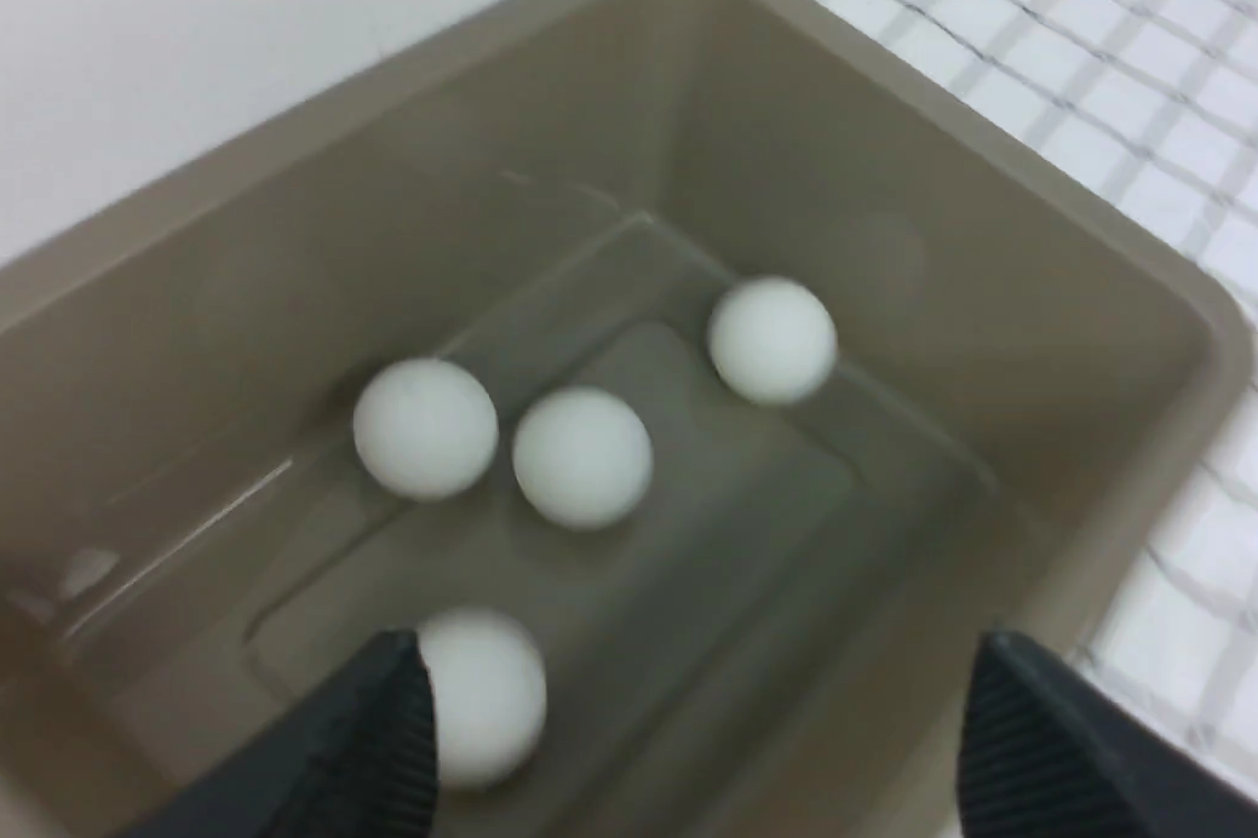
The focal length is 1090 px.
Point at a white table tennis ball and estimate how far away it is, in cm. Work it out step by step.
Position in the image: (584, 443)
Edges: (532, 407), (633, 508)
Size in the image = √((633 − 532)² + (508 − 407)²) = 143 px
Physical size ≈ 4.1 cm
Depth = focal length × physical size / size in the image = 1090 × 4.1 / 143 = 31.3 cm
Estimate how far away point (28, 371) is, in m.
0.237
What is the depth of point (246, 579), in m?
0.303
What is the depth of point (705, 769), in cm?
29.9
